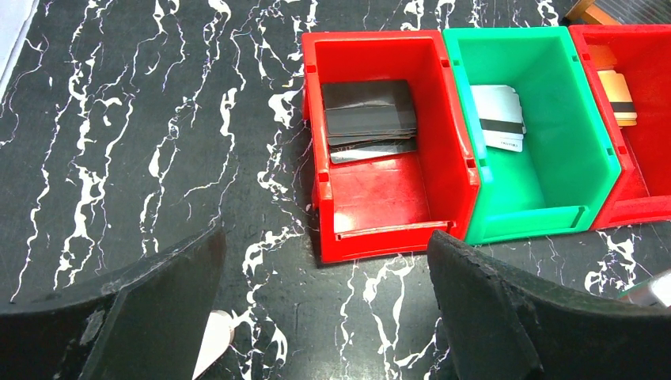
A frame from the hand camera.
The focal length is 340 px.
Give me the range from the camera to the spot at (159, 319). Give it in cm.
It's roughly 9.3 centimeters from the lens.

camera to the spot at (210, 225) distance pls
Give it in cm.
Estimated at 30.2 centimeters.

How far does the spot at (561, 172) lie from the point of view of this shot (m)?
I'd say 0.314 meters.

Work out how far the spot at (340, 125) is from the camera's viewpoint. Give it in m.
Depth: 0.317 meters.

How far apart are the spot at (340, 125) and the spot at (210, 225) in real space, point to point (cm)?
About 14.7 centimeters.

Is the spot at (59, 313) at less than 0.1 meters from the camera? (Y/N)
Y

